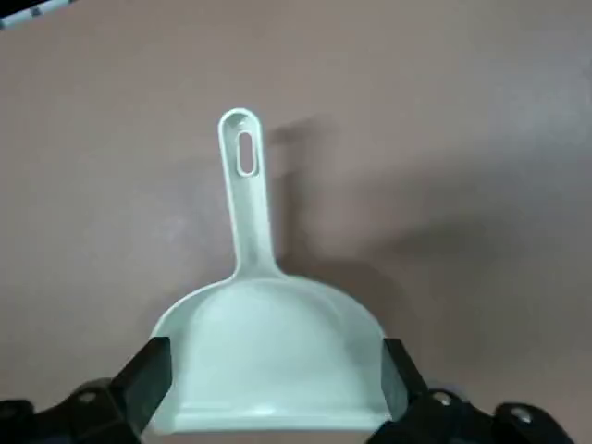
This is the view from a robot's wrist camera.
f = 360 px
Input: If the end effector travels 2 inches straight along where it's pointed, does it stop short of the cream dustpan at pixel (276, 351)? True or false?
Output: True.
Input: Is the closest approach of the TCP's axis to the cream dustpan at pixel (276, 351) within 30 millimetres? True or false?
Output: False.
